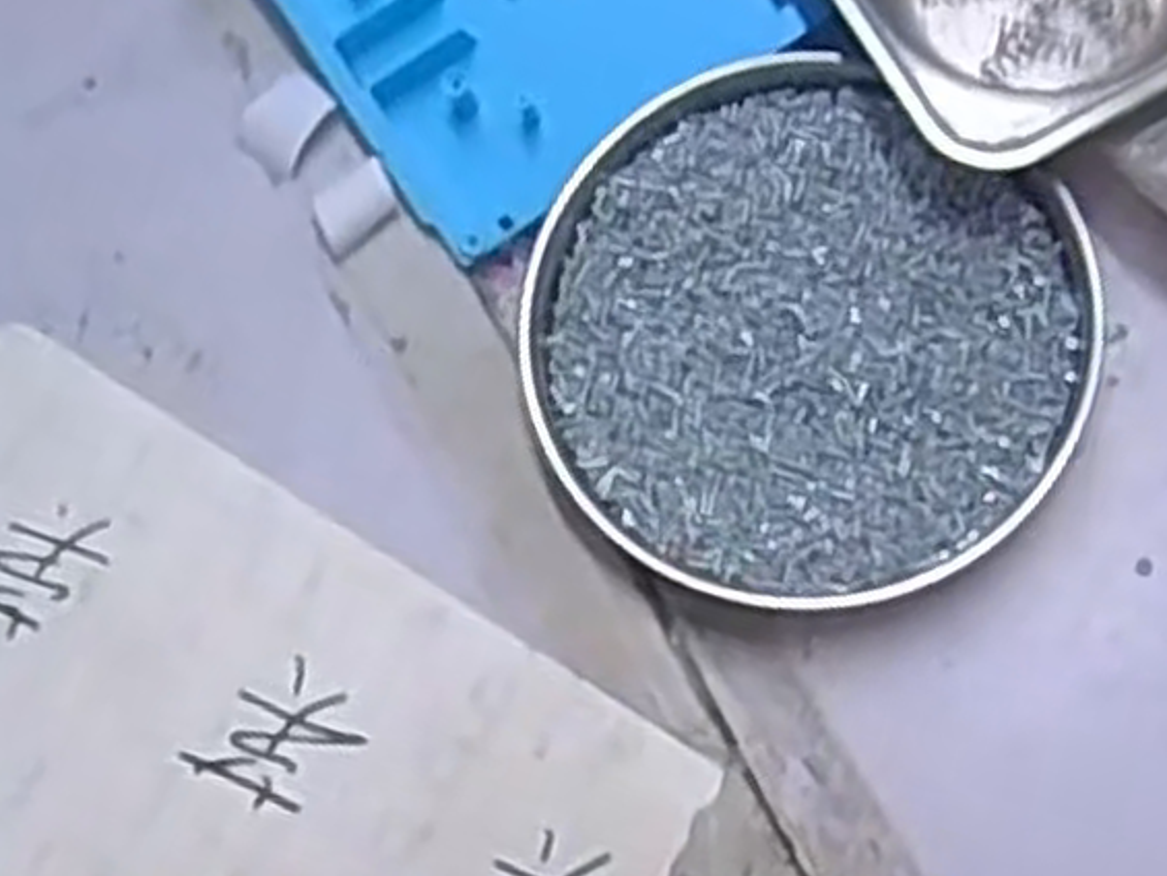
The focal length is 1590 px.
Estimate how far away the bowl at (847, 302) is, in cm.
39.1
